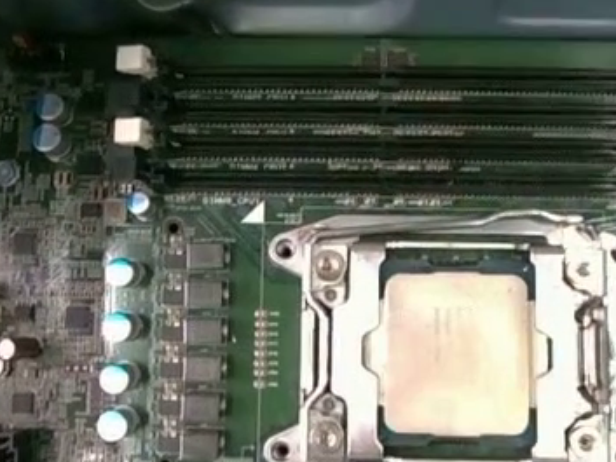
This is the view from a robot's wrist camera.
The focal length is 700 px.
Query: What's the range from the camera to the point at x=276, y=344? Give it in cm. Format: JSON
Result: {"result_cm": 19.2}
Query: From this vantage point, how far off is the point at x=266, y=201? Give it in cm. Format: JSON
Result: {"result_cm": 19.8}
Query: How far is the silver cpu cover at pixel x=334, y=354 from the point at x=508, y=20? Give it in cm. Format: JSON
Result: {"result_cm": 10.5}
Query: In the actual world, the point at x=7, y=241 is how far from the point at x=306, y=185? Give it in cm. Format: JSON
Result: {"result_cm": 8.7}
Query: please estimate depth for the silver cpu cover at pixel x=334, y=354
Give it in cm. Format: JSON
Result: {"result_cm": 18.6}
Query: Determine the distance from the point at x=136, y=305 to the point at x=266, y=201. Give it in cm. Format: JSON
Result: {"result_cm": 4.7}
